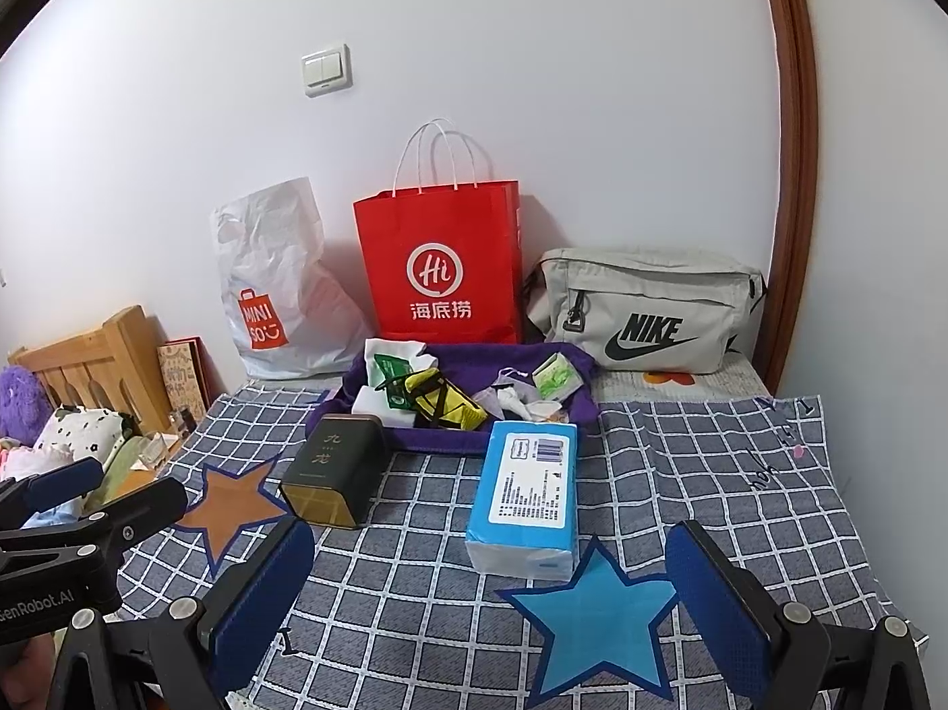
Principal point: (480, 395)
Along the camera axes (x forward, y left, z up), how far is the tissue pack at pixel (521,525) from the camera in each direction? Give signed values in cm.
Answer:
(33.3, -2.5, -10.2)
